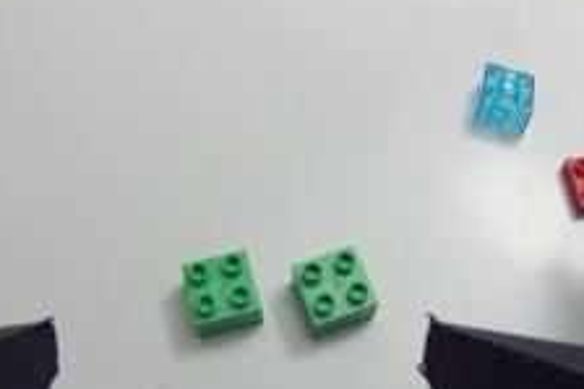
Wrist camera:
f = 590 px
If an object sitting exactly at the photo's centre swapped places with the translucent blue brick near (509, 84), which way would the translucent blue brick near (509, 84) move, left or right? left
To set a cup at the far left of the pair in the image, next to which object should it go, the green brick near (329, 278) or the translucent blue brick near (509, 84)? the green brick
